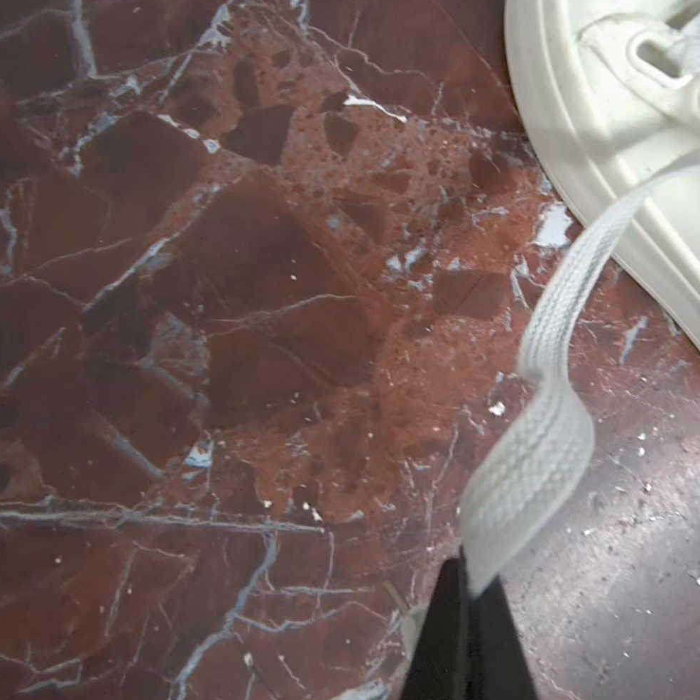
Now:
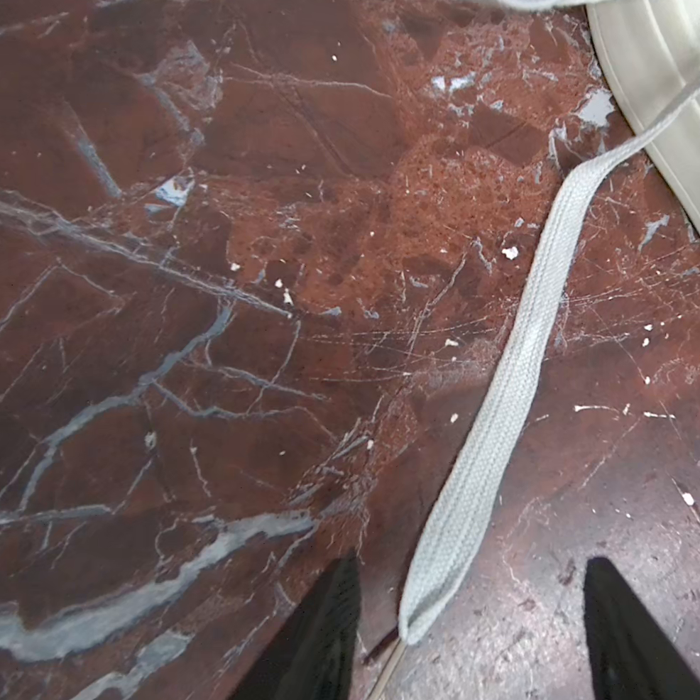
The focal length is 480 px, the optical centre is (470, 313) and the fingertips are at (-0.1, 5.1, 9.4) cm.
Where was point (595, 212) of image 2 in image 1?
[572, 340]
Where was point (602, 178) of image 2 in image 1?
[573, 308]
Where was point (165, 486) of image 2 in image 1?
[270, 689]
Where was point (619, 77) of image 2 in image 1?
[569, 195]
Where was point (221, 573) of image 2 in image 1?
out of view
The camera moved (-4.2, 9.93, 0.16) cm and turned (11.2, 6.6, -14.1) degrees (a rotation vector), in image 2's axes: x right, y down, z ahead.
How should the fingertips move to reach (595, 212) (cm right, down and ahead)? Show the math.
Match in image 1: (572, 340)
Lens distortion: small
With the camera's turn undone = (572, 340) rotated by (-11.2, -6.6, 14.1) degrees = (497, 452)
Shift in y = 452 − 212 = 240 px
Pixels from centre = 452 − 313 = 139 px
Depth = (focal length × move down − pixels from centre × move ahead) / shift = (480 × 9.93 − 139 × 0.16) / 240 = (4766.4 − 22.24) / 240 = 4744.16 / 240 = 19.8 cm
Right of the camera ≈ 5.2 cm
Down from the camera ≈ -3.9 cm
From the fingertips = (right, down, depth) − fingertips = (5.2, -3.9, 19.8) − (-0.1, 5.1, 9.4) = (5.3, -9.0, 10.4) cm
Between the fingers? no
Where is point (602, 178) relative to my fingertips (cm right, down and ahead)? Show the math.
Match in image 1: (573, 308)
Lens distortion: small
With the camera's turn undone = (573, 308) rotated by (-11.2, -6.6, 14.1) degrees = (505, 420)
Shift in y = 420 − 178 = 242 px
Pixels from centre = 420 − 313 = 107 px
Depth = (focal length × move down − pixels from centre × move ahead) / shift = (480 × 9.93 − 107 × 0.16) / 242 = (4766.4 − 17.12) / 242 = 4749.28 / 242 = 19.6 cm
Right of the camera ≈ 5.4 cm
Down from the camera ≈ -5.2 cm
From the fingertips = (right, down, depth) − fingertips = (5.4, -5.2, 19.6) − (-0.1, 5.1, 9.4) = (5.5, -10.3, 10.2) cm
Between the fingers? no
